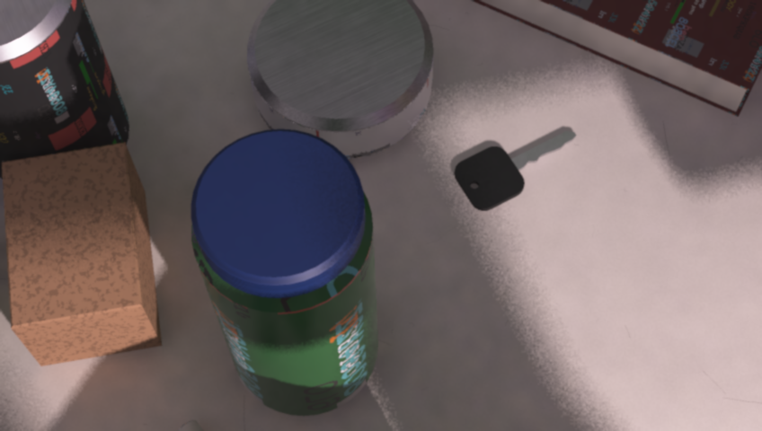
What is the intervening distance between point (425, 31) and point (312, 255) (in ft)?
0.655

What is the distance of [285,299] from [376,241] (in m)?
0.155

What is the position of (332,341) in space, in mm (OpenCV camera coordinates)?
(-18, 46, 462)

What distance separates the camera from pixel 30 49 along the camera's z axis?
1.572ft

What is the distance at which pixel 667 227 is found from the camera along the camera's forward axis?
0.574 meters

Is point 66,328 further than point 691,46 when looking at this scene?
No

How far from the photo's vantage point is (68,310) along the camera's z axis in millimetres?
509

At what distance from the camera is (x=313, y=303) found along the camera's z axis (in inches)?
16.69

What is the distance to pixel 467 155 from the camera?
59.1 centimetres

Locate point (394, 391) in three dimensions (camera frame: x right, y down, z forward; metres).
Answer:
(0.006, 0.075, 0.543)

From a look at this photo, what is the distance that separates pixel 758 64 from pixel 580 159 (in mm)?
91

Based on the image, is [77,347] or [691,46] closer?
[77,347]

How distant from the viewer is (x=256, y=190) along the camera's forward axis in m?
0.421

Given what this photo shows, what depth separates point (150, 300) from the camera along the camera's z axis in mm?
539

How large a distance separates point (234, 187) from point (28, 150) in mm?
155

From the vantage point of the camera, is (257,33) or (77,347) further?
(257,33)

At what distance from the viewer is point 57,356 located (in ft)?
1.780

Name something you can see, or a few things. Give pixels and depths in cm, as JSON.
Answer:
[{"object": "key", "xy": [500, 171], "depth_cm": 58.4}, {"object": "jar", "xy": [289, 268], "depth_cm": 40.9}]
